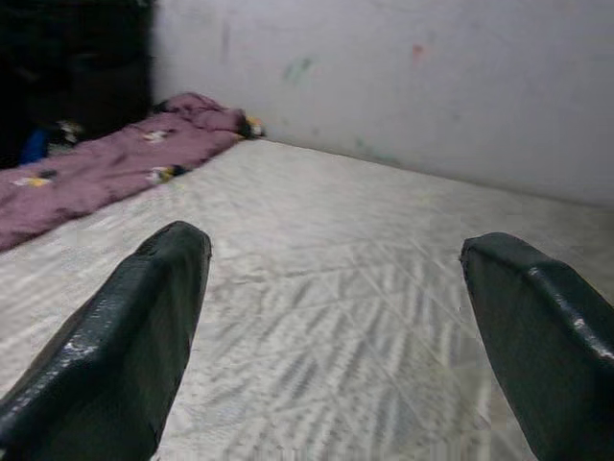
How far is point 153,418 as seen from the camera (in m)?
0.072

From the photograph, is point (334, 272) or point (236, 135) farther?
point (236, 135)

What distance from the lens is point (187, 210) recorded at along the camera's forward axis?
1.032 metres

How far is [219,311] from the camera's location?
71.0cm

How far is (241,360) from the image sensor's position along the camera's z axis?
61.8 cm

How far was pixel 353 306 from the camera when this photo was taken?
74.9 cm

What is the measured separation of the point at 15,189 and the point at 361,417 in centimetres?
104.8

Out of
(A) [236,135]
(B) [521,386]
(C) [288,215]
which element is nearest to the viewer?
(B) [521,386]

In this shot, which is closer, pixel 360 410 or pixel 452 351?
pixel 360 410

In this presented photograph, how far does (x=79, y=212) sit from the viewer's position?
0.968 metres

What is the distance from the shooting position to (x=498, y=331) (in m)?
0.087

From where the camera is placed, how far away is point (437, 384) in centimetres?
60.6

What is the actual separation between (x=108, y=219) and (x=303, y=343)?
610mm

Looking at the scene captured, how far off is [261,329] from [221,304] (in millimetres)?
99

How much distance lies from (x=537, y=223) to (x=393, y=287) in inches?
22.67

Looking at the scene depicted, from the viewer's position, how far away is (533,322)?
0.237 ft

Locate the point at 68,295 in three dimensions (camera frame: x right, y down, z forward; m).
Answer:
(-0.441, 0.130, 0.722)

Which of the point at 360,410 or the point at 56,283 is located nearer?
the point at 360,410

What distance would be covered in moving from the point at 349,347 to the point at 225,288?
268 mm

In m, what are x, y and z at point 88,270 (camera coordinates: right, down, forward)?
(-0.441, 0.092, 0.788)

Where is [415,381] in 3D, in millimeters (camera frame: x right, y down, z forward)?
(169, 244, 608)

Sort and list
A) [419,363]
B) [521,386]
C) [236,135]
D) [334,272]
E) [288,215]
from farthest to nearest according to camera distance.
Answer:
[236,135] → [288,215] → [334,272] → [419,363] → [521,386]

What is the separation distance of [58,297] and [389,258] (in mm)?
672
